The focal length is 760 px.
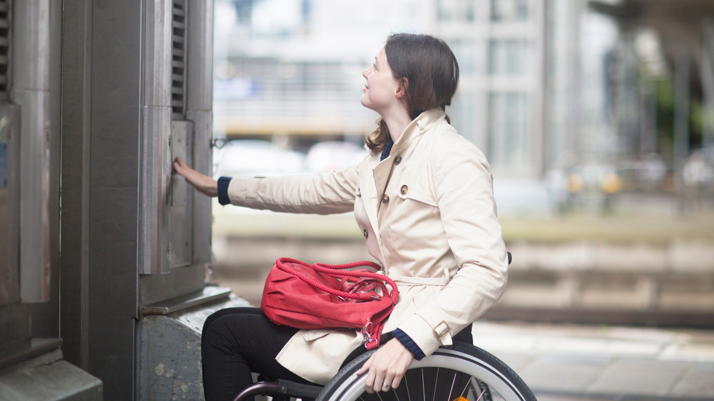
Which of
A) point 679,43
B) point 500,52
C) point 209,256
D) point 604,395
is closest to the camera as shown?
point 209,256

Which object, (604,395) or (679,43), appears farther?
(679,43)

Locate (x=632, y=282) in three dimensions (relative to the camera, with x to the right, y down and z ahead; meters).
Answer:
(3.25, 0.97, 8.94)

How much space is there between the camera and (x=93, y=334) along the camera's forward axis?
8.66 feet

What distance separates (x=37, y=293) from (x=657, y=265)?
9000 mm

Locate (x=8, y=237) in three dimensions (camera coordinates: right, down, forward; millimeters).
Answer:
(-969, 104, 2107)

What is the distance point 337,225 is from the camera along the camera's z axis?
1402 cm

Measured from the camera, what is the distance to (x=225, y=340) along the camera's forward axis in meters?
2.14

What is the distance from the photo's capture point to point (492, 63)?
53.7ft

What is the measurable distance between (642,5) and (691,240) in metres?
17.7

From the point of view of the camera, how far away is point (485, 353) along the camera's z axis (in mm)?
1975

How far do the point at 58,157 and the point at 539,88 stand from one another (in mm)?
14565

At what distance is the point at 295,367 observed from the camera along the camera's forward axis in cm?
207

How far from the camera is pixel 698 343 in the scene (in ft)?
22.1

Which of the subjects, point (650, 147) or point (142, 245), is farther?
point (650, 147)

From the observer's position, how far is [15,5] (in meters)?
2.11

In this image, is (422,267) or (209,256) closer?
(422,267)

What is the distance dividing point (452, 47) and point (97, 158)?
566 inches

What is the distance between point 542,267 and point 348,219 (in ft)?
21.6

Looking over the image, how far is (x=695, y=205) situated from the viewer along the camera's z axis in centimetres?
1820

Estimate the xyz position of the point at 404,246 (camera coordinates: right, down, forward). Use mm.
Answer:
(133, 129, 2115)

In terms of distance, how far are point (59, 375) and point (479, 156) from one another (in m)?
1.43

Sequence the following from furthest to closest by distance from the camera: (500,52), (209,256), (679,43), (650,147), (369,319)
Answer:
(650,147) → (679,43) → (500,52) → (209,256) → (369,319)
